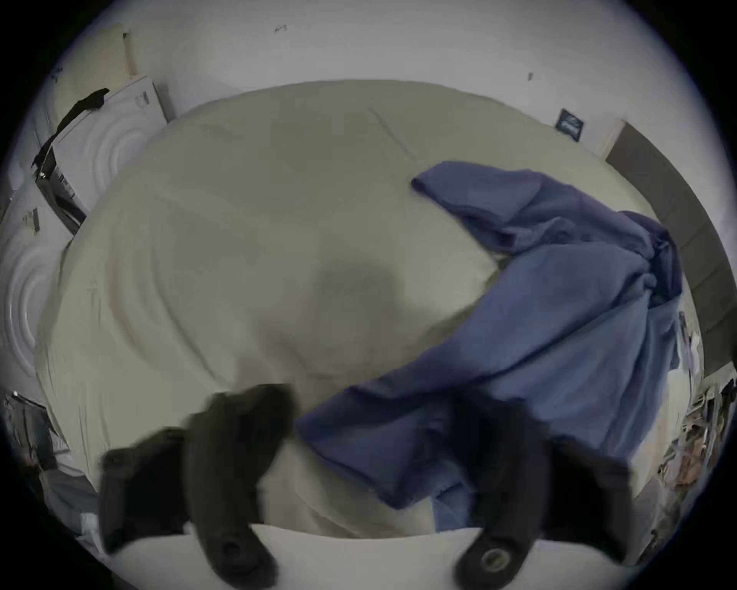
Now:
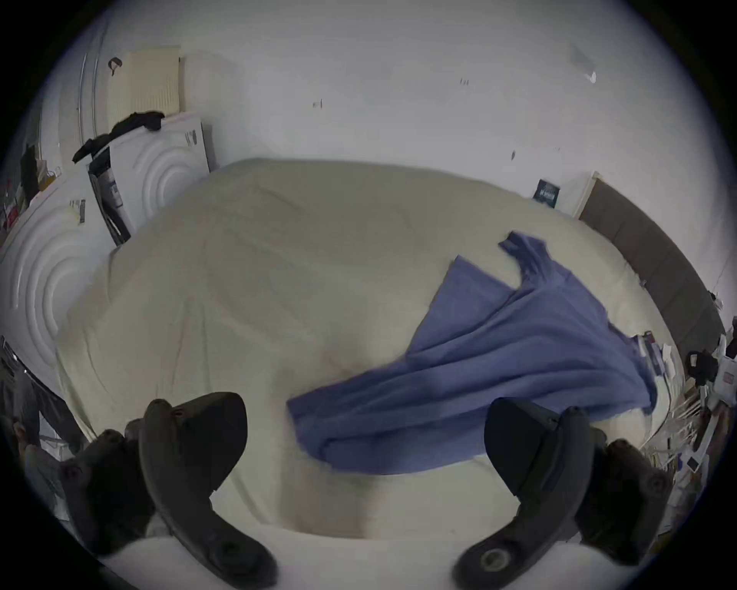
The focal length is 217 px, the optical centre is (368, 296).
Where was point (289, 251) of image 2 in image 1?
[191, 191]
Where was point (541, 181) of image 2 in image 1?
[564, 111]
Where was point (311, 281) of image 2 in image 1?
[197, 233]
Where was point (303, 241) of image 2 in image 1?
[213, 172]
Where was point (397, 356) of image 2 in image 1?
[315, 388]
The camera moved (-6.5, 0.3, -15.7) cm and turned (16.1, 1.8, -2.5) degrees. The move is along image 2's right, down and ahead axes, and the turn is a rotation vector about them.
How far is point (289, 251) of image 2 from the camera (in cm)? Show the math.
Match in image 1: (191, 191)
Lens distortion: too large to triangulate
Depth by eye ~ 34.7 cm
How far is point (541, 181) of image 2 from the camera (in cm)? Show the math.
Match in image 1: (564, 111)
Lens distortion: too large to triangulate
Depth by eye ~ 84.8 cm
